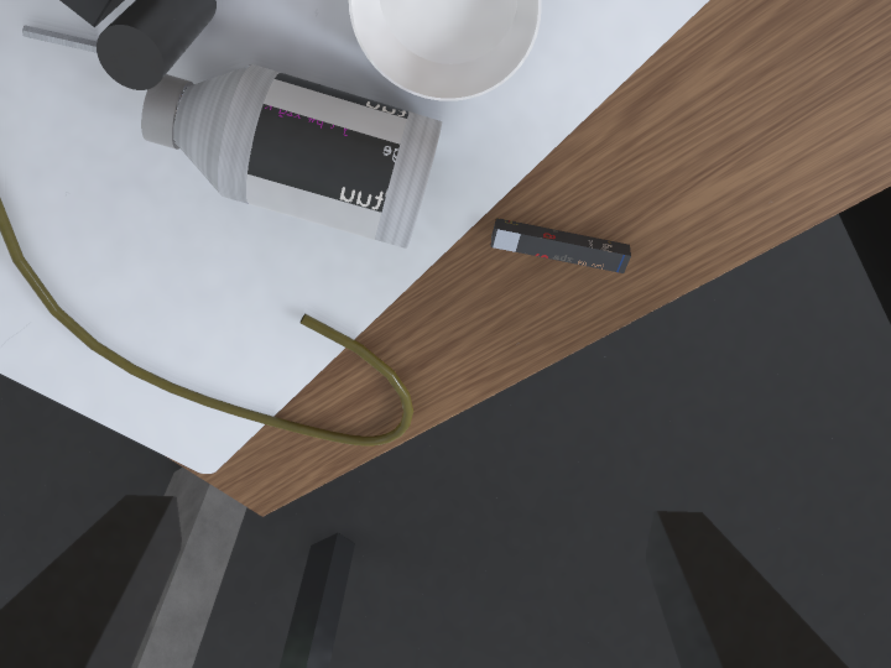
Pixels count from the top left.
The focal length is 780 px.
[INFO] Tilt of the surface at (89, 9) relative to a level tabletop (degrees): 0
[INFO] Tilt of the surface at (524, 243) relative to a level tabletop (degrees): 0
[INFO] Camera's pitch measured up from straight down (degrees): 43
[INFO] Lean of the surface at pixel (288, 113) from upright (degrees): 31
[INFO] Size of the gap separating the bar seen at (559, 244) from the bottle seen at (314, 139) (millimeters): 42
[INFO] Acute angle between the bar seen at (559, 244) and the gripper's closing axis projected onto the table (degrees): 7
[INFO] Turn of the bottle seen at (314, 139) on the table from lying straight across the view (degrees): 15
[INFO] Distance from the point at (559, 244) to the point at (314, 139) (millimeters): 139
